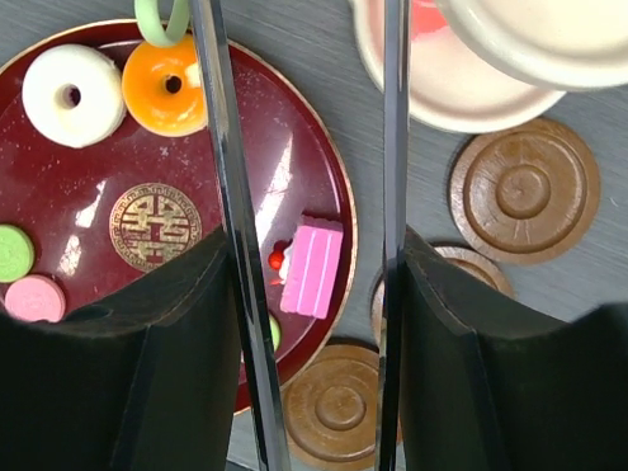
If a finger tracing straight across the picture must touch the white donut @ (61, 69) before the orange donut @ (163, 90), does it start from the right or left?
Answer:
left
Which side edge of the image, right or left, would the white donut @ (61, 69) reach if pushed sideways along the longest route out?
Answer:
right
